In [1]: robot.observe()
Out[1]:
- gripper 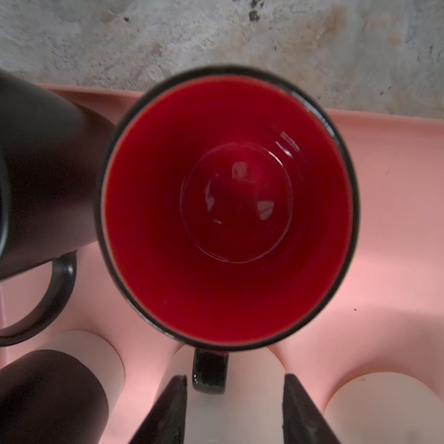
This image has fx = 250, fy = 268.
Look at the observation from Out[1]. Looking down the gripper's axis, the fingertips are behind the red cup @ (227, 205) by 3.2 inches.
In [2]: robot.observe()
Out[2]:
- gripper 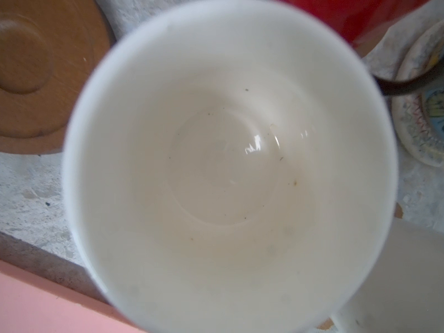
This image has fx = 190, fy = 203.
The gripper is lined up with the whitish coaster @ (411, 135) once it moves 5.5 inches to the right and 2.0 inches up.
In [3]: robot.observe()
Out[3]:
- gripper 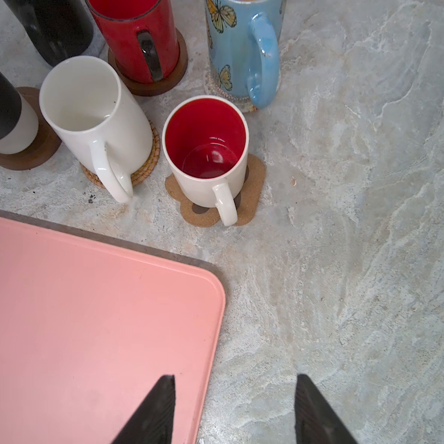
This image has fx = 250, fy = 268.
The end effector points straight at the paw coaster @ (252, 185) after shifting 1.3 inches to the right and 0.2 inches up.
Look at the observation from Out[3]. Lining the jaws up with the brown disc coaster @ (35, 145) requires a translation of 9.7 inches to the left and 1.9 inches up.
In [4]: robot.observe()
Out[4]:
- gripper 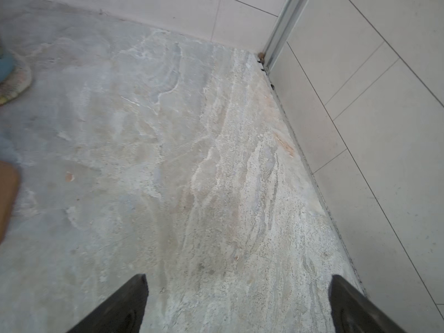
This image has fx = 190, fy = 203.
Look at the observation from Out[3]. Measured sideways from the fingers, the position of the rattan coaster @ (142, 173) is 4.3 inches to the left.
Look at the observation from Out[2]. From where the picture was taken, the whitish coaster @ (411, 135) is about 5.6 inches away.
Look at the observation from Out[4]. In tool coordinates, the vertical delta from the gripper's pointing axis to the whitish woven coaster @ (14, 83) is 3.3 inches up.
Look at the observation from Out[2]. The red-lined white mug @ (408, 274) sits 3.3 inches from the camera.
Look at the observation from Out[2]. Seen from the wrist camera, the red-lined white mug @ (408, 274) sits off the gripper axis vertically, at 0.6 inches up.
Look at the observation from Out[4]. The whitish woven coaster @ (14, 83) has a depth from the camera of 8.5 inches.
